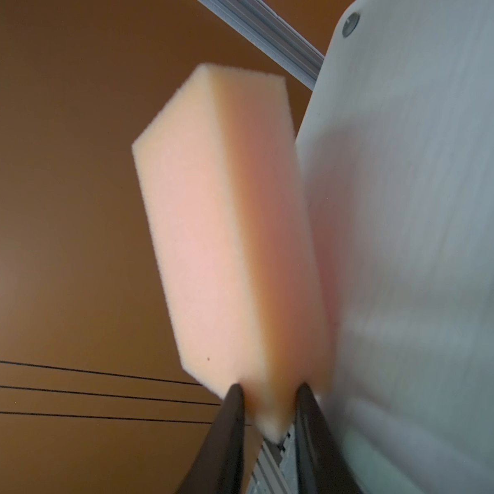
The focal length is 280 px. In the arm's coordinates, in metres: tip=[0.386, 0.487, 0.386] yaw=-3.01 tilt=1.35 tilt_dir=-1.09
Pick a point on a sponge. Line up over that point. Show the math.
Sponge: at (216, 157)
Where the gripper would land: (265, 397)
Gap right in the image ≈ 0.041 m (measured in the arm's xy plane; from this camera angle, the point appears left of the landing spot)
Gap up in the image ≈ 0.047 m
Image right, in the arm's axes = (cos(yaw), sin(yaw)) = (cos(-3.01), sin(-3.01)) = (-0.991, -0.131)
Image up, in the arm's axes = (-sin(yaw), cos(yaw)) = (0.131, -0.991)
Move = gap right × image right + gap up × image up = 0.041 × (-0.991, -0.131) + 0.047 × (0.131, -0.991) = (-0.034, -0.052) m
Target = tip + move = (0.386, 0.487) + (-0.034, -0.052) = (0.352, 0.435) m
Distance to move = √((-0.034)² + (-0.052)²) = 0.062 m
Lined up to begin with (within 0.02 m)? 0.062 ≥ 0.02, so no
